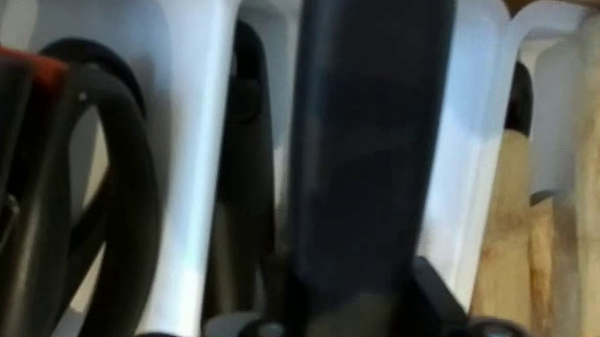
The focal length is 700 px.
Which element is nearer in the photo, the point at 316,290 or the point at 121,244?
the point at 316,290

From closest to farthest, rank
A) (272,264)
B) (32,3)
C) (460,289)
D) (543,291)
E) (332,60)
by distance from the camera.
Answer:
(332,60)
(272,264)
(32,3)
(460,289)
(543,291)

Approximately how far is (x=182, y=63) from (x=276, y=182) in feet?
0.205

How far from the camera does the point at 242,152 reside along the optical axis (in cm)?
21.1

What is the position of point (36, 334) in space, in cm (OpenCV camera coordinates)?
(-6.4, 4.1, 16.3)

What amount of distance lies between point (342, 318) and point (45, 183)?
2.83 inches

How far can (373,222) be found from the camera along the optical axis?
0.473 feet

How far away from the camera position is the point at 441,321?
13.8 centimetres

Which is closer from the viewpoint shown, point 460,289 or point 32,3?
point 32,3

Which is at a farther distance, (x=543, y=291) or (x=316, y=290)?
(x=543, y=291)

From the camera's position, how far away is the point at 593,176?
233 mm

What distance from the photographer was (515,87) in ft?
0.820

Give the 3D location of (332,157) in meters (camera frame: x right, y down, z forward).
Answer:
(0.006, -0.002, 0.139)

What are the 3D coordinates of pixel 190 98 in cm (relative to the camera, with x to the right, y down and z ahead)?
(-2.8, -1.8, 17.8)

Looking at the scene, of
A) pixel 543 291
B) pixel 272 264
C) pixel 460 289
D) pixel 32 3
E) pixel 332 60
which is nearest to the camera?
pixel 332 60

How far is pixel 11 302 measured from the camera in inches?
6.10

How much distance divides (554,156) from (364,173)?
0.451 feet

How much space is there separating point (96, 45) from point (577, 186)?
0.157 metres

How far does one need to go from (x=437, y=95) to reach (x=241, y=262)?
0.334 feet

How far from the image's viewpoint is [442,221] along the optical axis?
0.231 m

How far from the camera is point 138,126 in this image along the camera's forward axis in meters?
0.171

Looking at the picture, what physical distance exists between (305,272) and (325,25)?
0.051 meters

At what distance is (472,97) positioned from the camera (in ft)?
0.734
